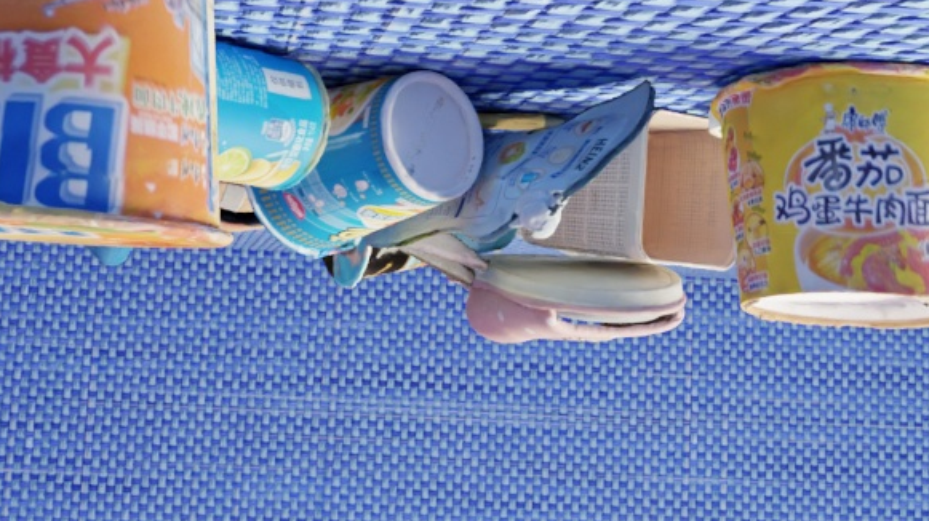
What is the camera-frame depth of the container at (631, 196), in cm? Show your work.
Opposite edges: (534, 242), (733, 242)
Real size parallel to the image plane ≈ 12.4 cm
Apparent size = 733 - 534 = 199 px
Focal length ≈ 1470 px
Depth = focal length * real size / apparent size = 1470 * 12.4 / 199 = 91.6 cm
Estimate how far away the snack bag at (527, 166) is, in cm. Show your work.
Opposite edges: (363, 242), (652, 86)
Real size parallel to the image plane ≈ 18.2 cm
Apparent size = sqrt((652 - 363)^2 + (242 - 86)^2) = 328 px
Depth = focal length * real size / apparent size = 1470 * 18.2 / 328 = 81.6 cm
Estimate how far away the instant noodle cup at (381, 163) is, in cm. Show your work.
Opposite edges: (253, 210), (475, 107)
Real size parallel to the image plane ≈ 13.3 cm
Apparent size = sqrt((475 - 253)^2 + (210 - 107)^2) = 245 px
Depth = focal length * real size / apparent size = 1470 * 13.3 / 245 = 79.8 cm
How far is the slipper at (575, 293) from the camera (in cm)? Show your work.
Opposite edges: (465, 300), (685, 300)
Real size parallel to the image plane ≈ 14.5 cm
Apparent size = 685 - 465 = 220 px
Depth = focal length * real size / apparent size = 1470 * 14.5 / 220 = 96.9 cm
